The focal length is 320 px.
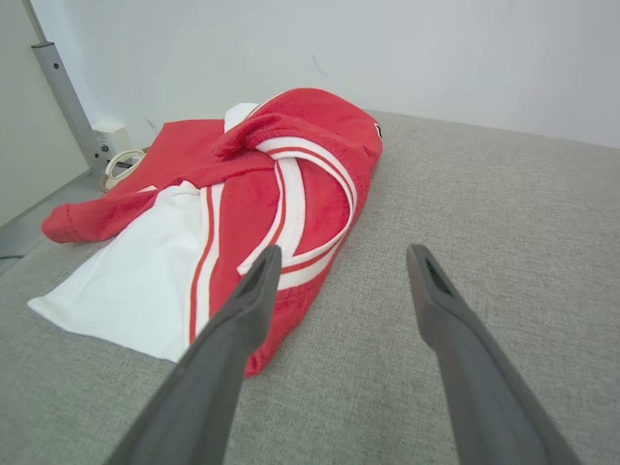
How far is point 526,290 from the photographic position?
0.17 meters

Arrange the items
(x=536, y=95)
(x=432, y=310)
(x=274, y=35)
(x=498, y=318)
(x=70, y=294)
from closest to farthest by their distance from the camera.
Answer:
(x=432, y=310) < (x=498, y=318) < (x=70, y=294) < (x=536, y=95) < (x=274, y=35)

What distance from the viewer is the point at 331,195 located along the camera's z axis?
0.667ft

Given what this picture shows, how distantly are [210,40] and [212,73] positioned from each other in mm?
60

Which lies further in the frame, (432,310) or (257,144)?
(257,144)

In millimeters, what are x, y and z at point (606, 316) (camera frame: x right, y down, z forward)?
(164, 46, 151)

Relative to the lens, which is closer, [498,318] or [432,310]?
[432,310]

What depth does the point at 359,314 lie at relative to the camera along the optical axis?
0.17 meters

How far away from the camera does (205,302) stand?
0.16 meters

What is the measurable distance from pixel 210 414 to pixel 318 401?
0.306 feet

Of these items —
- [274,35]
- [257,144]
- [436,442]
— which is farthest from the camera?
[274,35]

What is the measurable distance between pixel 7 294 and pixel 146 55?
621 millimetres

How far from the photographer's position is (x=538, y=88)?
46.6cm

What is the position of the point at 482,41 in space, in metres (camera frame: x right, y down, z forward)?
(0.265, -0.297, 0.460)

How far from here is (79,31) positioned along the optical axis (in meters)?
0.68

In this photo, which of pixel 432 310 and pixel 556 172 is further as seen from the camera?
pixel 556 172

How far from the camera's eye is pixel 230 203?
212 mm

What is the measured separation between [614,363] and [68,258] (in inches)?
13.36

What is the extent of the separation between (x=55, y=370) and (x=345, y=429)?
156 millimetres

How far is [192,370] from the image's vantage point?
6.6cm

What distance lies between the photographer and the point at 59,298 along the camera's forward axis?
196 mm

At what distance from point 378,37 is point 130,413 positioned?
577 millimetres

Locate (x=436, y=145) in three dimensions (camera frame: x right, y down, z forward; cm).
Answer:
(12.8, -8.8, 30.8)
